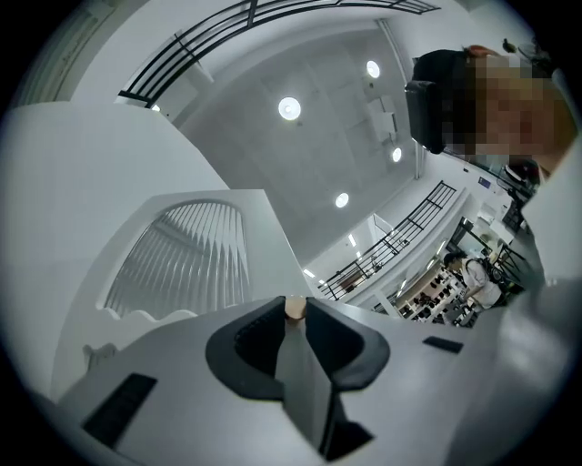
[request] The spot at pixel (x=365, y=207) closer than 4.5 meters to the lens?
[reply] No.
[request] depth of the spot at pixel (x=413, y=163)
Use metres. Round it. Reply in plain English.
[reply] The camera is separated from the spot at pixel (x=413, y=163) by 4.8 meters.
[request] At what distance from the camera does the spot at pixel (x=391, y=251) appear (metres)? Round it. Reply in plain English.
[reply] The spot at pixel (x=391, y=251) is at a depth of 4.5 meters.
